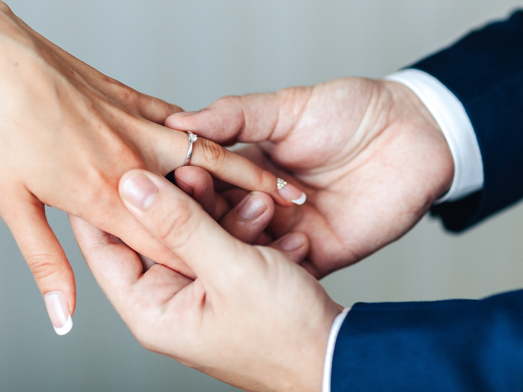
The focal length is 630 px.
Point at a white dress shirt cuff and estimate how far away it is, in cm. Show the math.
Pixel: (450, 130)
Opposite edges: (413, 68), (476, 191)
Span in pixels = sqrt((476 - 413)^2 + (191 - 68)^2) = 138 px
Real span: about 6.8 cm
Distance from the camera = focal length * real span / span in pixels = 630 * 6.8 / 138 = 31.0 cm
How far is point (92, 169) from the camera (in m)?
0.23
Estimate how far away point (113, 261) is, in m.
0.24
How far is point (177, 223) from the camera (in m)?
0.21
